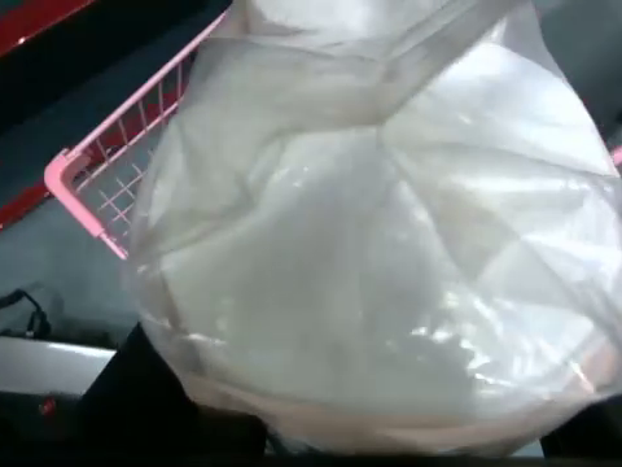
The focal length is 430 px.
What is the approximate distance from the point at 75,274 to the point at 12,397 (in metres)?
0.33

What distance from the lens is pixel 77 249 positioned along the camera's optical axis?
108.4 cm

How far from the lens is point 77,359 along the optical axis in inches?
33.52

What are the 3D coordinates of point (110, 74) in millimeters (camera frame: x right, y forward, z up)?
(-479, 1032, 379)

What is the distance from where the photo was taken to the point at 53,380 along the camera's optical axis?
2.754ft

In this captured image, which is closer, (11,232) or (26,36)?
(26,36)

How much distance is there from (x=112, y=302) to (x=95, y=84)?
1.752 feet

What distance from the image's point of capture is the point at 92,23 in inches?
29.54

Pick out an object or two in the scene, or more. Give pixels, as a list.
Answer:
- pack [388,222]

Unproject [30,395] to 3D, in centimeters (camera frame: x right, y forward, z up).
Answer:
(-53.5, 82.7, -30.9)

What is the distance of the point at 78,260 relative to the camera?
3.558 ft

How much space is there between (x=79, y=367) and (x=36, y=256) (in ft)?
1.20

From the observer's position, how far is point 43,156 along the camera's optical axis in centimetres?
99.4

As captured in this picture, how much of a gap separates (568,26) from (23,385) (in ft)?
6.00

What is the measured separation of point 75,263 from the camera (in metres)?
1.08

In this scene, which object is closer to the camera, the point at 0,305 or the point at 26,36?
the point at 26,36

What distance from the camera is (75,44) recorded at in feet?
2.58
